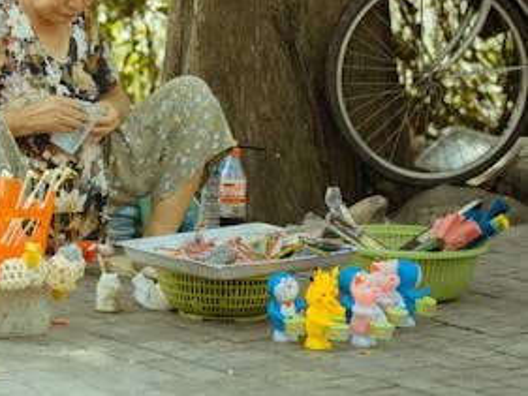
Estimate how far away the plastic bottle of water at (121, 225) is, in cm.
812.0
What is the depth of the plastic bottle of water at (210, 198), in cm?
799.6
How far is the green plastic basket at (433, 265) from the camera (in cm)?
716.6
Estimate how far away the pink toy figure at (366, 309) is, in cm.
638.5
